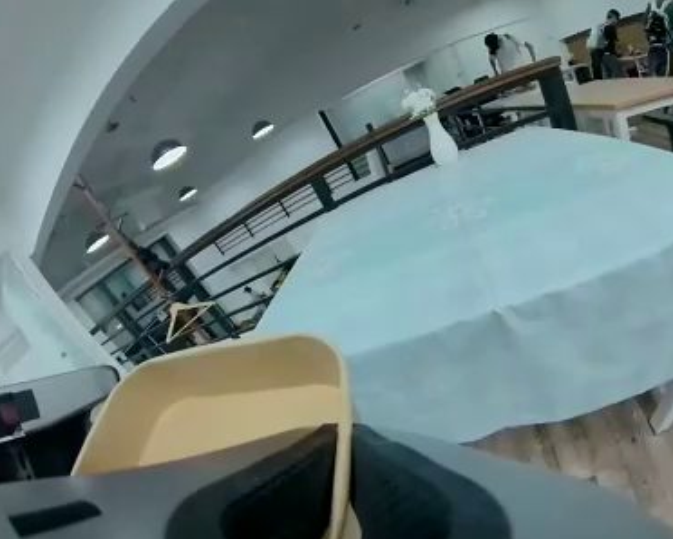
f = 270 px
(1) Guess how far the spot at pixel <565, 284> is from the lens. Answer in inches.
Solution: Around 10.6 in.
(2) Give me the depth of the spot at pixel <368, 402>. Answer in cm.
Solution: Around 42.8 cm.
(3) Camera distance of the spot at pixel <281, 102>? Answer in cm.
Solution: Around 566.8 cm.
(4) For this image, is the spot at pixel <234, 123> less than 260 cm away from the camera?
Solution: No.
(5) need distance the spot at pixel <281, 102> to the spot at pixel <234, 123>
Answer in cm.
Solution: Around 117.7 cm.
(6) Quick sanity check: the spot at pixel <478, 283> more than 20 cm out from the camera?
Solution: Yes.
